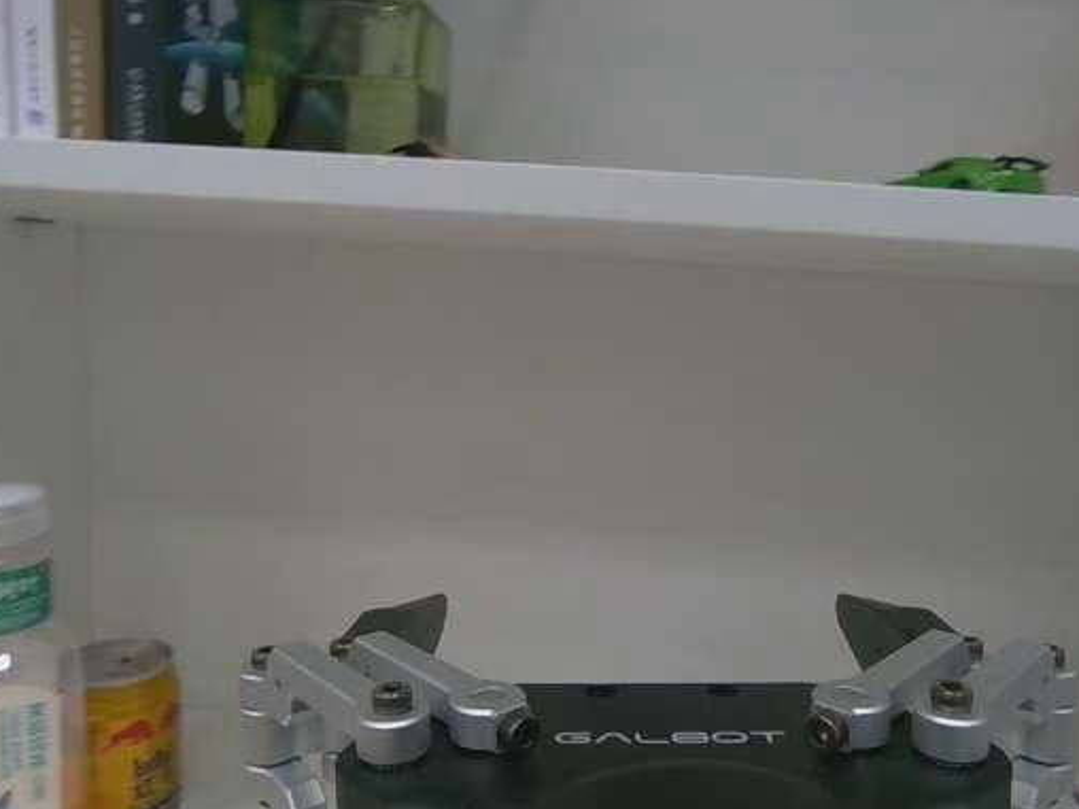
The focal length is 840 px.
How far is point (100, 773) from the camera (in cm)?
42.8
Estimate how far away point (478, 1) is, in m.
0.513
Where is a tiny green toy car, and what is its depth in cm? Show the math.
Position in the image: (973, 173)
Edge pixels: (923, 169), (1046, 176)
Apparent size = √((1046 − 923)² + (176 − 169)²) = 123 px
Actual size ≈ 4.9 cm
Depth = focal length × actual size ÷ apparent size = 840 × 4.9 ÷ 123 = 33.5 cm
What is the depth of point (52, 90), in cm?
34.7
